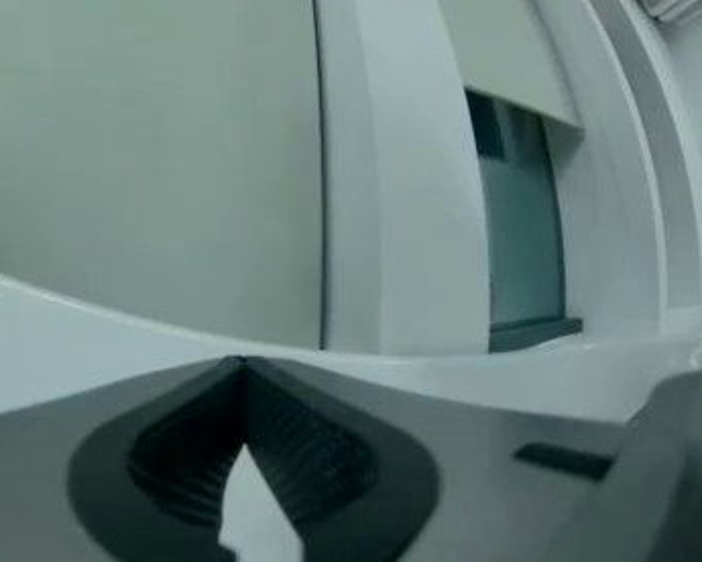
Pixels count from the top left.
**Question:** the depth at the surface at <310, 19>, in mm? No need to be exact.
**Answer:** 549mm.

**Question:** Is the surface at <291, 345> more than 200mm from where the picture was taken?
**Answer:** Yes.

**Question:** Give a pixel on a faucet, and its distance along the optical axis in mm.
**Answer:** Not in view.

